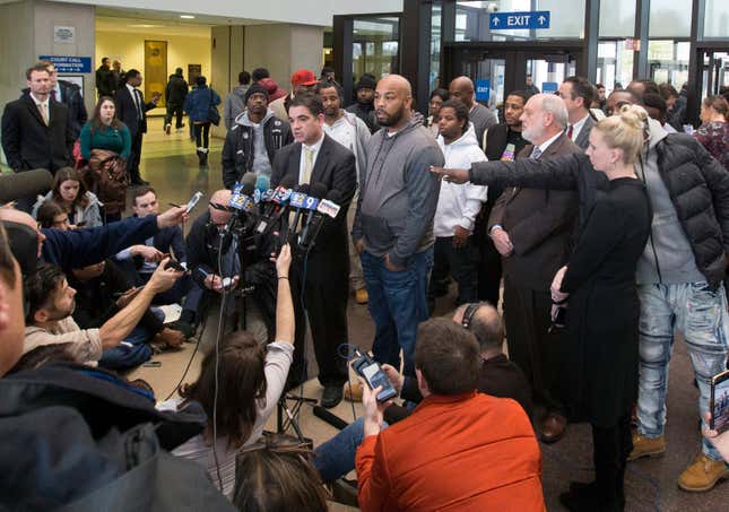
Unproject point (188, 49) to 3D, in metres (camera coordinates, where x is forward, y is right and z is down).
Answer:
(27.08, -5.88, -6.90)

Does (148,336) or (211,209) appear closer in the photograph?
(211,209)

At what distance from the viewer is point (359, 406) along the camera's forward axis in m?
4.57

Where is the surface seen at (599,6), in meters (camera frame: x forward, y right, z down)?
(9.62, 2.78, -2.96)

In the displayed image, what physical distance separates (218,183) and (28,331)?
9209mm

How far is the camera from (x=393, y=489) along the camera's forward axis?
229 cm

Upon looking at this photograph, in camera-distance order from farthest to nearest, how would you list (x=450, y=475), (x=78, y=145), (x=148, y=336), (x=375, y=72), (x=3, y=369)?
(x=375, y=72) → (x=78, y=145) → (x=148, y=336) → (x=450, y=475) → (x=3, y=369)

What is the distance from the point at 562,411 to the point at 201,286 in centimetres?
212

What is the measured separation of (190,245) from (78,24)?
32.3 ft

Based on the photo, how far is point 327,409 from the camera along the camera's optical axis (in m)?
4.46

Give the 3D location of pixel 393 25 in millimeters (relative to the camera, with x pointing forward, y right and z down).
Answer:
(12141, 439, -3448)

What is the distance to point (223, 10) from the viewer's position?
1503 centimetres

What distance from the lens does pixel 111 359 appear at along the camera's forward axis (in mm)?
4852

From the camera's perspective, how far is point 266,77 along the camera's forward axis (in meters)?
9.59

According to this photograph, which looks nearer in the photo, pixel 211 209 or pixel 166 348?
pixel 211 209

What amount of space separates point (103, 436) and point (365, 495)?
154cm

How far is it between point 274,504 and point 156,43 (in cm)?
2603

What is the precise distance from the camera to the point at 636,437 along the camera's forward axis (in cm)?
397

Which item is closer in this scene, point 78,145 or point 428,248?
point 428,248

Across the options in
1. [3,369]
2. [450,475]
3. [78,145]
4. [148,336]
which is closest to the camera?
[3,369]

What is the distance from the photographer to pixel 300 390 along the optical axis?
4.67 metres

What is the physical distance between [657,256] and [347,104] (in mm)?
9715

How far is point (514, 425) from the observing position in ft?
7.68
